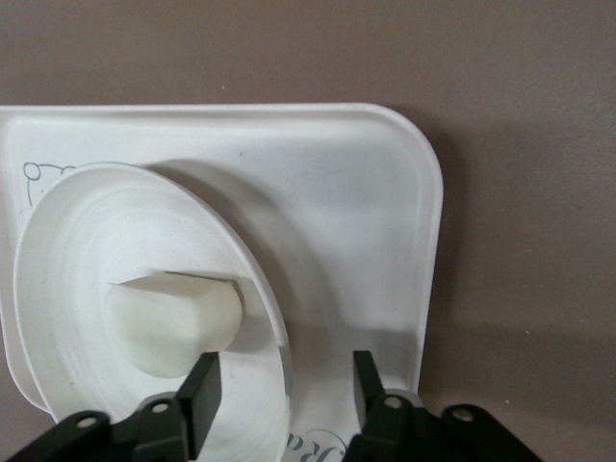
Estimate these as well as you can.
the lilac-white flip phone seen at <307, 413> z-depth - can't see any lilac-white flip phone
